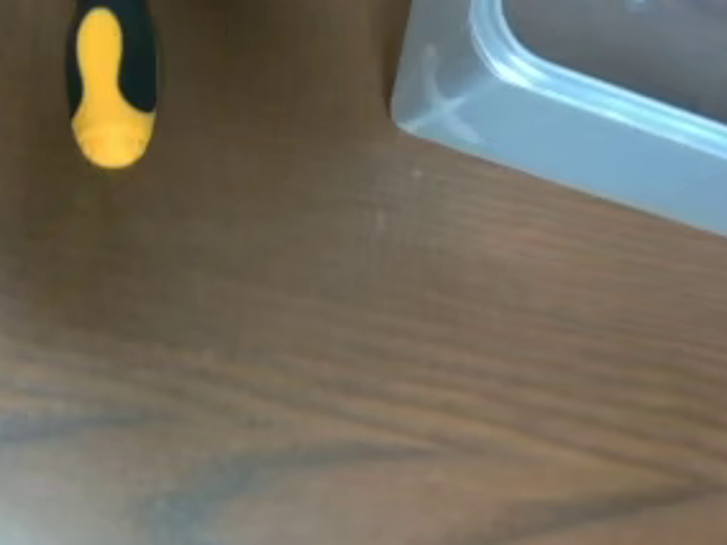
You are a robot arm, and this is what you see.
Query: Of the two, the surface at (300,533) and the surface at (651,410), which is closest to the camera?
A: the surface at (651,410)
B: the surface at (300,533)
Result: B
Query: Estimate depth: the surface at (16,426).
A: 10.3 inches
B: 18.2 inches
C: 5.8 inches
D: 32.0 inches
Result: A
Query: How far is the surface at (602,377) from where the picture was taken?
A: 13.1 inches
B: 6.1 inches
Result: A
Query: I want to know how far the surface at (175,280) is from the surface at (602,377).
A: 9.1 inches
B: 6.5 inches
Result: B
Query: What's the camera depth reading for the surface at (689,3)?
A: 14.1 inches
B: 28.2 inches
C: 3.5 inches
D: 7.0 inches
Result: A
